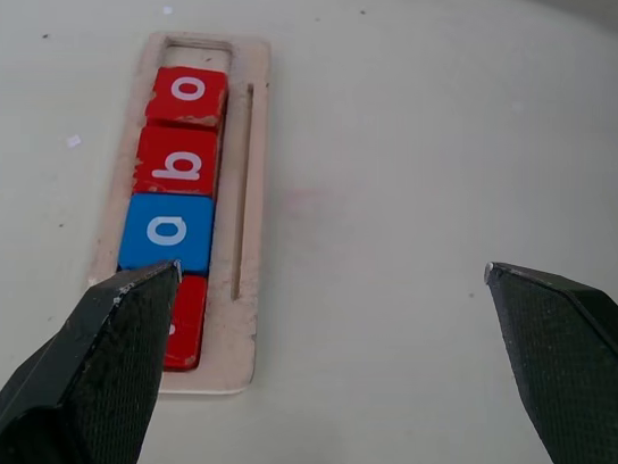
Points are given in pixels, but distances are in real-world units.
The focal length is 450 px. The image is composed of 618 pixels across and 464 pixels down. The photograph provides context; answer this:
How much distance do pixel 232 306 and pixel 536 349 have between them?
104mm

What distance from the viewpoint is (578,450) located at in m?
0.072

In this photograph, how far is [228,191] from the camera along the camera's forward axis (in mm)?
185

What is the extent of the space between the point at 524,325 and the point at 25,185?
0.184 m

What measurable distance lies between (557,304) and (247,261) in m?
0.113

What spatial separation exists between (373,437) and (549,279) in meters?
0.092

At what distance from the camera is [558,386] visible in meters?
0.078

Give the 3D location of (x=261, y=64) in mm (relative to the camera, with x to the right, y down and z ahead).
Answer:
(-23, -82, 220)

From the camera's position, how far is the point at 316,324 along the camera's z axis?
0.166 m

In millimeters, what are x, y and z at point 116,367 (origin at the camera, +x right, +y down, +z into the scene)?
(-30, 21, 67)

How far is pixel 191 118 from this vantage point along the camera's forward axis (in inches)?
7.54

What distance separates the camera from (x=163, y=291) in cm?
9.1

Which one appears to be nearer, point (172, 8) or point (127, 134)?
point (127, 134)

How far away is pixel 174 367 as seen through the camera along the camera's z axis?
0.145m

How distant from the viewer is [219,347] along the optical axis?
15.3 cm

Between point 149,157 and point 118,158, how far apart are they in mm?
17

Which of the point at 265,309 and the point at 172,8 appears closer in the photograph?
the point at 265,309

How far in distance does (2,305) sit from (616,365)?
177 millimetres

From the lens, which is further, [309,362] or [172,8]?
[172,8]

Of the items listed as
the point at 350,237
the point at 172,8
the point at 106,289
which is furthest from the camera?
the point at 172,8

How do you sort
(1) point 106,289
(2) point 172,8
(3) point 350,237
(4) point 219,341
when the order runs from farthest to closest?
(2) point 172,8 > (3) point 350,237 > (4) point 219,341 > (1) point 106,289

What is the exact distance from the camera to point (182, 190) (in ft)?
0.577

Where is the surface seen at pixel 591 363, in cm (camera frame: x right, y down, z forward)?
(4.3, 2.0, 6.9)
